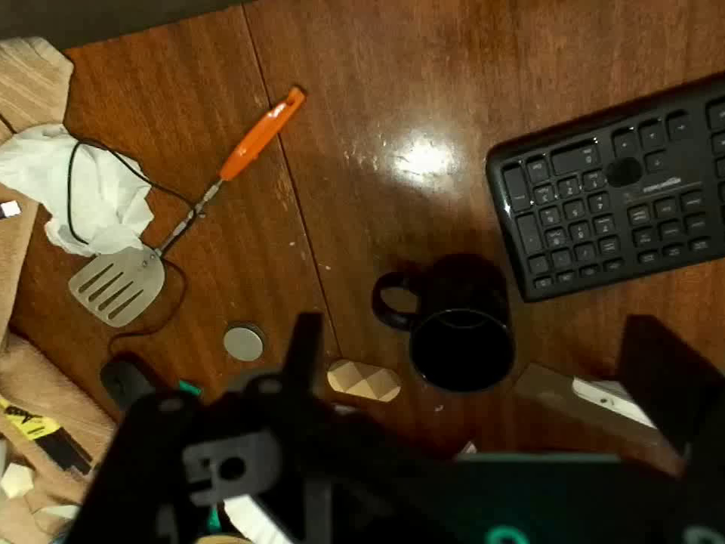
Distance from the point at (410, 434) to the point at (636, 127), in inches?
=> Approx. 14.8 in.
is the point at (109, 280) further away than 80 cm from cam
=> No.
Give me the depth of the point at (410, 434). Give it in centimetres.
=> Approx. 60.0 cm.
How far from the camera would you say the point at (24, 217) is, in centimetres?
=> Approx. 54.0 cm.
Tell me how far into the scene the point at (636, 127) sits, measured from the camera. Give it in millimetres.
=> Approx. 386 mm.
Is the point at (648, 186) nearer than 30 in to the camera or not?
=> Yes.
